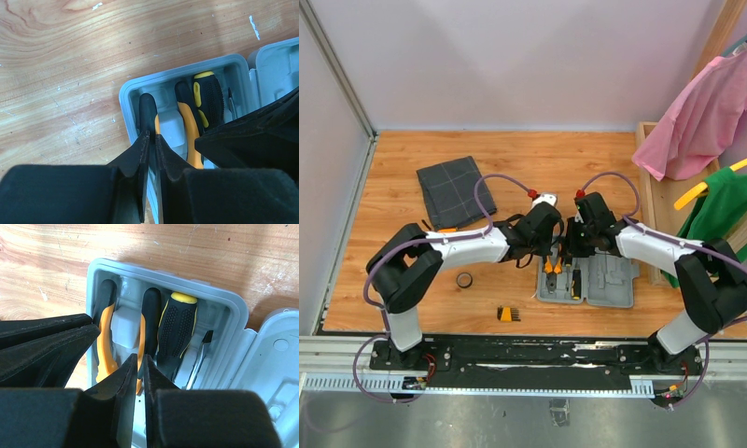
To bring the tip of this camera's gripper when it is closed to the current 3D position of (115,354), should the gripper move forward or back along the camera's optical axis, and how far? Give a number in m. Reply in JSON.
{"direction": "forward", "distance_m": 0.039}

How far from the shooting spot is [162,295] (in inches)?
5.26

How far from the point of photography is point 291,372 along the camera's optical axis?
121 mm

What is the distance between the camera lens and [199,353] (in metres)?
0.133

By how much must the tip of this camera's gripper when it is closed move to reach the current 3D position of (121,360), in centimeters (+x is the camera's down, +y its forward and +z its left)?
(0.7, 3.8, 2.1)

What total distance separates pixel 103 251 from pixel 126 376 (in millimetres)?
115

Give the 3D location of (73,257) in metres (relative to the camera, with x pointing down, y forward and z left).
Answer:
(-0.074, 0.172, 0.071)

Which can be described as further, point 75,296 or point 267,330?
point 75,296

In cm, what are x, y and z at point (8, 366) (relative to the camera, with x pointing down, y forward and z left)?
(1.6, 8.9, 6.9)

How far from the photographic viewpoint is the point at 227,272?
0.398 feet

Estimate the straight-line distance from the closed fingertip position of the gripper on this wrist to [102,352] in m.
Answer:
0.037

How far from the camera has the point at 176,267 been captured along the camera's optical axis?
5.29 inches

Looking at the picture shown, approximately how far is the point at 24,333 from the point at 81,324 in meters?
0.040

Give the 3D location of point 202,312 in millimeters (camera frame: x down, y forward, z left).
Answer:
(-16, 129, -38)

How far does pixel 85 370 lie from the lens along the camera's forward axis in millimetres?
234

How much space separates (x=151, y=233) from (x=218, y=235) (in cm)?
4.7

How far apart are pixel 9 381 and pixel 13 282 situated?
189 millimetres

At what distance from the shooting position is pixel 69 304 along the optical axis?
0.656ft

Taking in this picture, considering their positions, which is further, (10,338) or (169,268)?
(169,268)

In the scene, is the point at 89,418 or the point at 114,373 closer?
the point at 89,418

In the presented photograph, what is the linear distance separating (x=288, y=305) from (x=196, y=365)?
70mm

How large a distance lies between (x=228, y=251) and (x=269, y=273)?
0.028 meters

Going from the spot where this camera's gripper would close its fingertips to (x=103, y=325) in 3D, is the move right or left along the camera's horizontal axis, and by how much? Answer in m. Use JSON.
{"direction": "left", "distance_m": 0.030}

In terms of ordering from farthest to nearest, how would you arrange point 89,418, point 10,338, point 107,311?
point 107,311, point 10,338, point 89,418

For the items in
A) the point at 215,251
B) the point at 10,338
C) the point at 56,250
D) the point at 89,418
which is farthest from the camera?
the point at 56,250

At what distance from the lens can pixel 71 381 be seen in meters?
0.260

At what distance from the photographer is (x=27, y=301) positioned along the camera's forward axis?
0.231 meters
